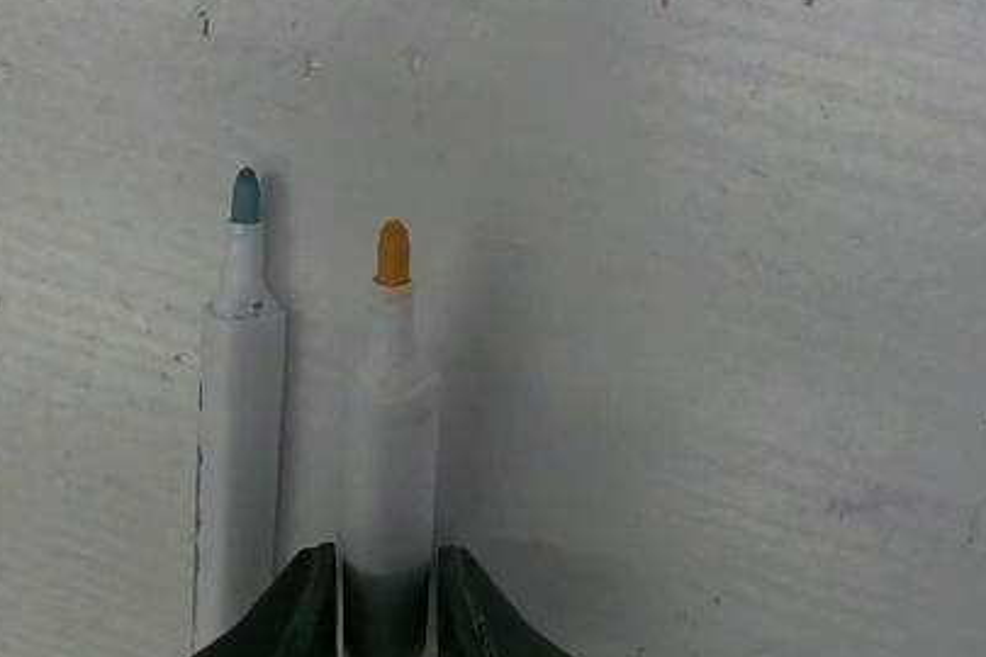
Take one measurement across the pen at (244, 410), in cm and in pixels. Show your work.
Actual size: about 1.2 cm
Edges: (200, 409), (281, 411)
Size in pixels = sqrt((281 - 200)^2 + (411 - 409)^2) = 81 px
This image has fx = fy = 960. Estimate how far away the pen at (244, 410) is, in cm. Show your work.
Depth = focal length * actual size / size in pixels = 960 * 1.2 / 81 = 14.2 cm
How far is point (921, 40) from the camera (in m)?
0.122
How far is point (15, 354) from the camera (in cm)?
15.4
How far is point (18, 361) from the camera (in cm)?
15.5
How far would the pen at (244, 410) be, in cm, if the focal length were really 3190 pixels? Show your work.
Depth = focal length * actual size / size in pixels = 3190 * 1.2 / 81 = 47.3 cm
